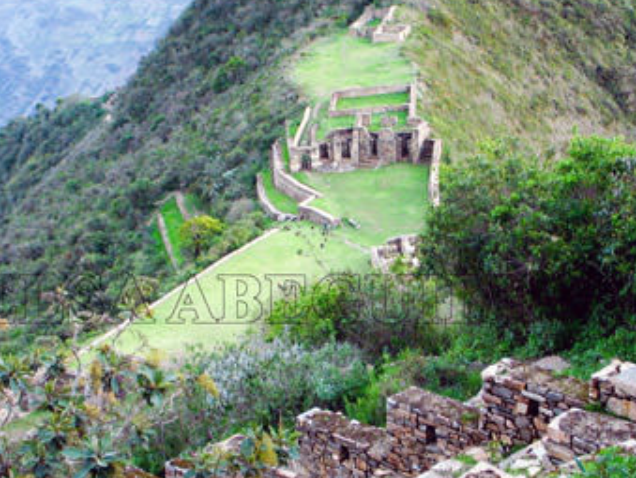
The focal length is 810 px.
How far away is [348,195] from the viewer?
23.9 metres

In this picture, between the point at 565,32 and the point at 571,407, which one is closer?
the point at 571,407

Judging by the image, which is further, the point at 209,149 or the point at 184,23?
the point at 184,23

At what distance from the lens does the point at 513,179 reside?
10.9 m

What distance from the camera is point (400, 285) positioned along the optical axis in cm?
1340

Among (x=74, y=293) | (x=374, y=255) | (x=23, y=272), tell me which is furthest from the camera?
(x=23, y=272)

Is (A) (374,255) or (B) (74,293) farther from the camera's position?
(B) (74,293)

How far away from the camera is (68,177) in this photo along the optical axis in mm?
39191

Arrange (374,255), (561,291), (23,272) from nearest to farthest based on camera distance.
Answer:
1. (561,291)
2. (374,255)
3. (23,272)

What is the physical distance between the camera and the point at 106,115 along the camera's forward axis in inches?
1928

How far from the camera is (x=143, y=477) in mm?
7246

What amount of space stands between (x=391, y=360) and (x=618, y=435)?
5.08 meters

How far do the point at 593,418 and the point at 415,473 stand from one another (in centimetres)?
200

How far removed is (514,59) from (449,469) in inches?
1249

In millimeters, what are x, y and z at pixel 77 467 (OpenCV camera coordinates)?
(-1477, 1409, 4934)

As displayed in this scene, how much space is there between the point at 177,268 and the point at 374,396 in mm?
14160

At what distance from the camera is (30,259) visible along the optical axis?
95.9 feet

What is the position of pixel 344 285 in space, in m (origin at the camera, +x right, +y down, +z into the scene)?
(0.44, 0.78, 13.38)

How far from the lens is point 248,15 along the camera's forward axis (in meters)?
44.7

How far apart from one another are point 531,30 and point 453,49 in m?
6.79

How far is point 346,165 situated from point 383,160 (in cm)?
120

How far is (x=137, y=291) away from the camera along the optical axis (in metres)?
19.2

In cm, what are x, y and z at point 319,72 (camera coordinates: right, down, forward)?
(8, -655, 3210)
